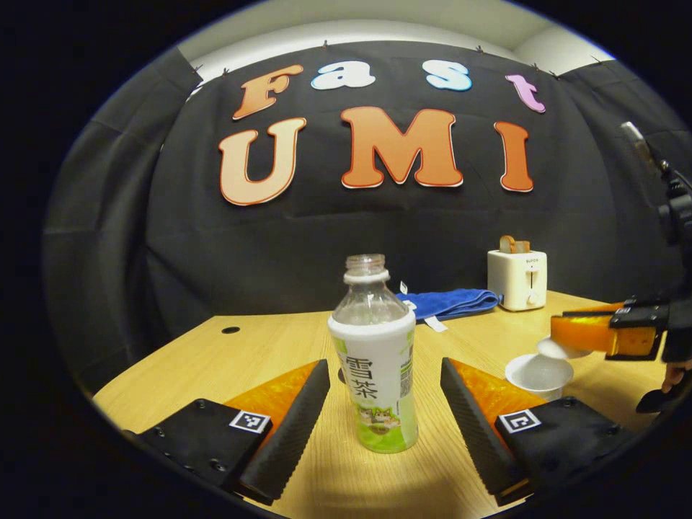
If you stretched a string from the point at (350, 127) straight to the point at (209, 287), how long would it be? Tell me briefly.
Straight line: 686 mm.
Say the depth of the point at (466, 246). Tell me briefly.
Roughly 602 mm from the viewpoint.
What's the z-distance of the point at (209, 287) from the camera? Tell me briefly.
631 mm from the camera.
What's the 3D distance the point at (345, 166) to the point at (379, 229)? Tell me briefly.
Around 216 mm, point to point.
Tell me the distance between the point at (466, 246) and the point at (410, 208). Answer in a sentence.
The distance is about 210 mm.
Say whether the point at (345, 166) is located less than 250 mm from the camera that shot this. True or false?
False
